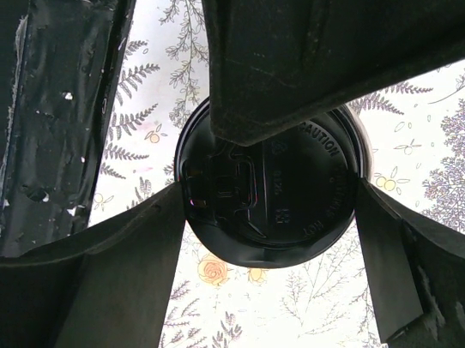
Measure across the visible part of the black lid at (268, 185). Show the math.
Actual span: about 7.5 cm
Opposite edges: (177, 180), (355, 190)
Span in the image = sqrt((355 - 177)^2 + (190 - 180)^2) = 178 px
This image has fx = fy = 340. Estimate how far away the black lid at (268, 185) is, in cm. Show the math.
Distance from the camera = focal length * actual span / span in the image = 340 * 7.5 / 178 = 14.3 cm
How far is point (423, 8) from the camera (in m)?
0.06
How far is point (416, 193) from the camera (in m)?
0.28
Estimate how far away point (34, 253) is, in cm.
7.3
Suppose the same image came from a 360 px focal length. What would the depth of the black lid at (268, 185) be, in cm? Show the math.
Distance from the camera = focal length * actual span / span in the image = 360 * 7.5 / 178 = 15.2 cm
